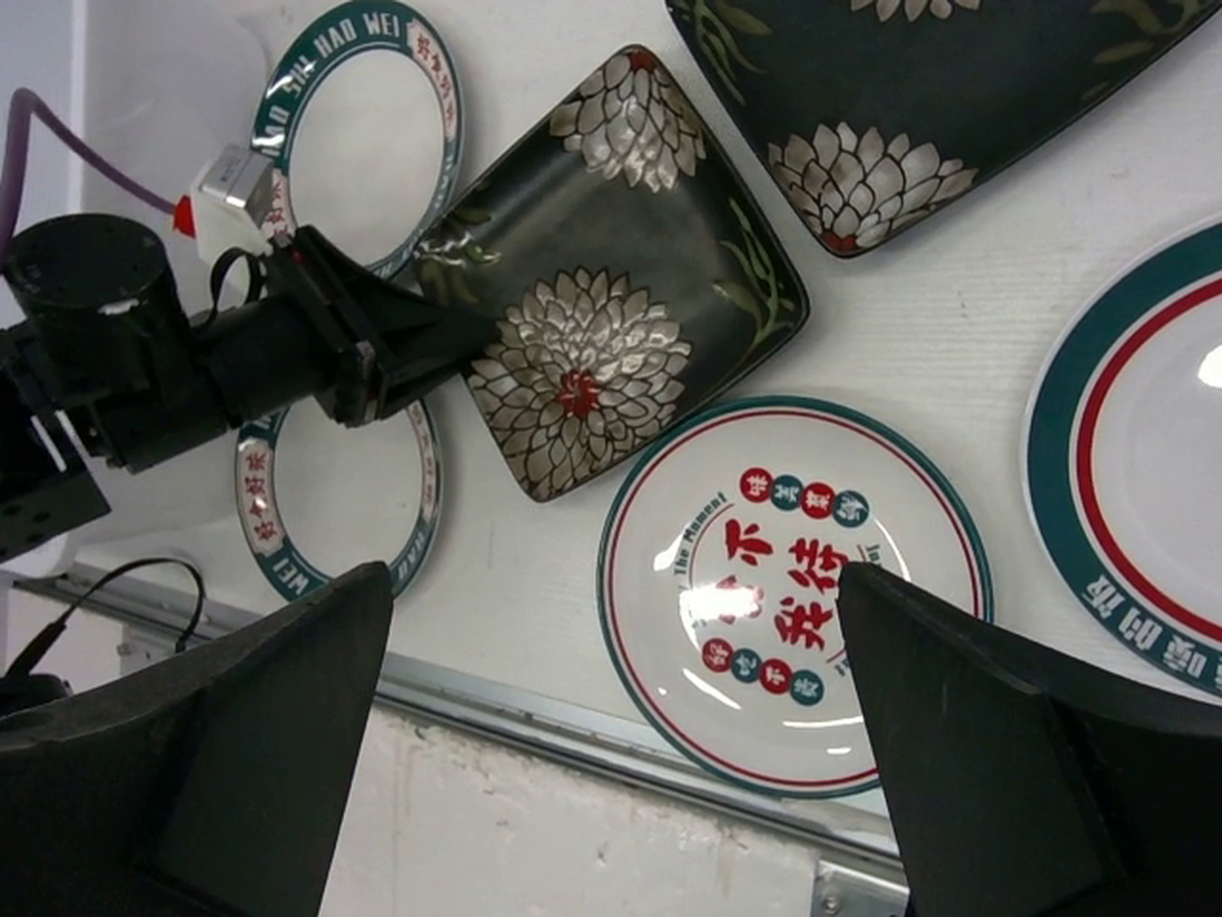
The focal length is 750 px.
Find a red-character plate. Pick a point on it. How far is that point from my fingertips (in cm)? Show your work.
Where the fingertips would meet: pixel (610, 582), depth ≈ 14.9 cm
Red-character plate: pixel (793, 593), depth ≈ 38.2 cm
Forward = object depth - fingertip depth = 38.2 - 14.9 = 23.3 cm
Right of the fingertips ≈ 9.0 cm
Down from the fingertips ≈ 4.3 cm
Distance = √(forward² + right² + down²) = √(23.3² + 9.0² + 4.3²) = 25.3 cm
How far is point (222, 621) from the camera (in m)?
0.60
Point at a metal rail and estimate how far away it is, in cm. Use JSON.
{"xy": [573, 723], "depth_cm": 44.7}
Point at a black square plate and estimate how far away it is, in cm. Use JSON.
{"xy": [611, 325], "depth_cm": 41.6}
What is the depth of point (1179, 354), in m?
0.30
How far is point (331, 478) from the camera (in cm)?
53.7
